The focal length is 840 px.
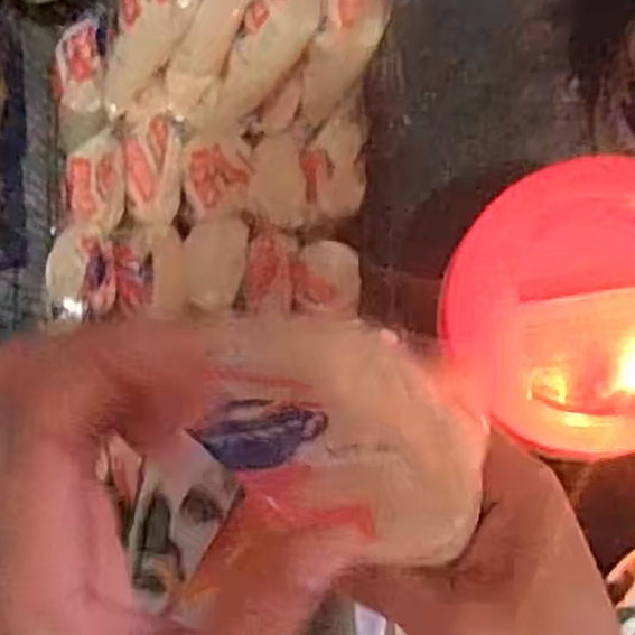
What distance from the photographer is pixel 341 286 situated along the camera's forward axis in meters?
0.627

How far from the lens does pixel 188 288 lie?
2.135ft

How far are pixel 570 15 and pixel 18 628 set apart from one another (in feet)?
2.307

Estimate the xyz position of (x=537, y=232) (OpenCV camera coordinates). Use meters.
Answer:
(0.121, -0.044, 0.501)

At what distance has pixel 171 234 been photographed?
664 mm

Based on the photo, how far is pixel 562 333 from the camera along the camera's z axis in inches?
19.33

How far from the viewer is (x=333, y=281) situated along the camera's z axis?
24.69 inches

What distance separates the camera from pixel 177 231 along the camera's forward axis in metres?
0.664

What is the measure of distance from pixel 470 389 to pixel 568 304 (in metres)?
0.072

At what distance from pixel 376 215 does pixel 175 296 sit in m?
0.214

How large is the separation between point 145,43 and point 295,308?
21.4 cm

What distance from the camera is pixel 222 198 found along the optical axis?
669 millimetres

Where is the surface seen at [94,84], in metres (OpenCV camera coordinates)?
(-0.173, -0.174, 0.674)

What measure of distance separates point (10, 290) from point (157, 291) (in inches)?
7.04

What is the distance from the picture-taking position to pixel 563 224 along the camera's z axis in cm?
50.0

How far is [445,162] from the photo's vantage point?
0.768 metres

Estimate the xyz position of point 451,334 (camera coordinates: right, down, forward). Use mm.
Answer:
(74, 12, 490)
